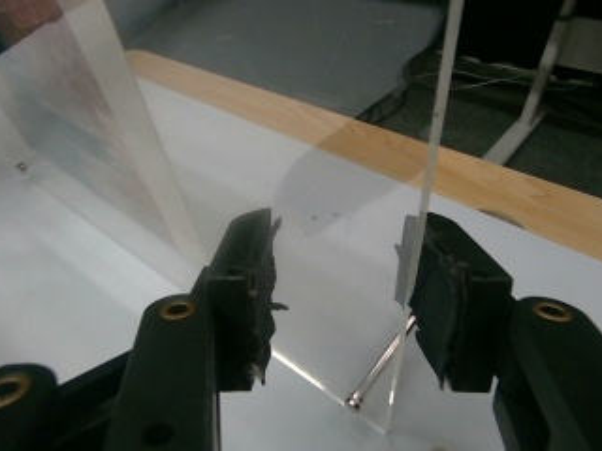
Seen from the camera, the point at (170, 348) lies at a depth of 6.2 centimetres.
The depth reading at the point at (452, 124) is 159.4 centimetres.
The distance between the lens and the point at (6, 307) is 23.5 centimetres.
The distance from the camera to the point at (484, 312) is 7.6 centimetres.
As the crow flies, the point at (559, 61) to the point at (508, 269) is 149.1 centimetres.
